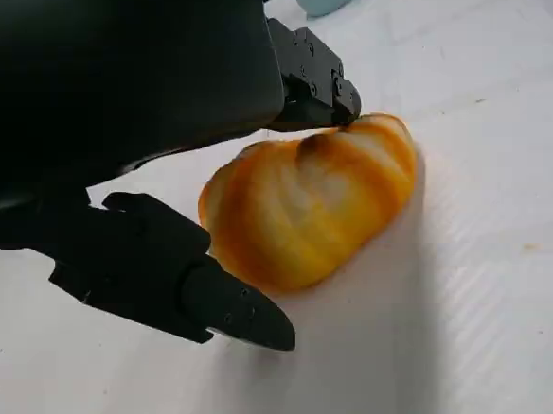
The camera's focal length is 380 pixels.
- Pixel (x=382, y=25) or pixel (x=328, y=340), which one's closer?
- Pixel (x=328, y=340)
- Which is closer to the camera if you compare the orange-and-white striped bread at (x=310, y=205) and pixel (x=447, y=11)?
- The orange-and-white striped bread at (x=310, y=205)
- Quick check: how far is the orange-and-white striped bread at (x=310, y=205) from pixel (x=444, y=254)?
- Approx. 6 cm
